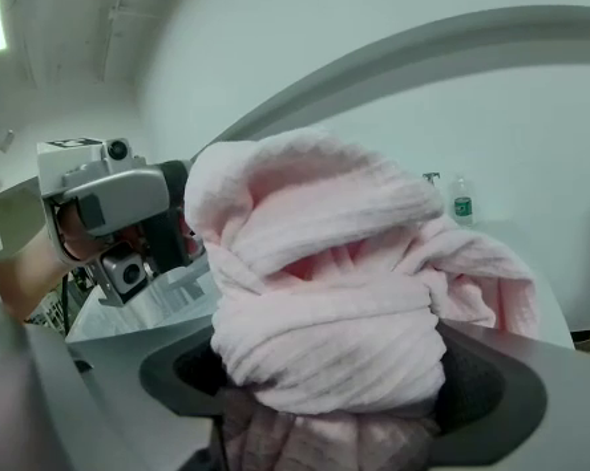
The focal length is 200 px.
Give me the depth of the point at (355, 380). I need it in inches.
2.1
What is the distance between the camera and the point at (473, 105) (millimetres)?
432
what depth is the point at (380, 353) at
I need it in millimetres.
53
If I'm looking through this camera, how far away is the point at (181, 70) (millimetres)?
1181
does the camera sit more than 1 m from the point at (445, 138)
no
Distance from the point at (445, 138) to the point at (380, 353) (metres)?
0.809
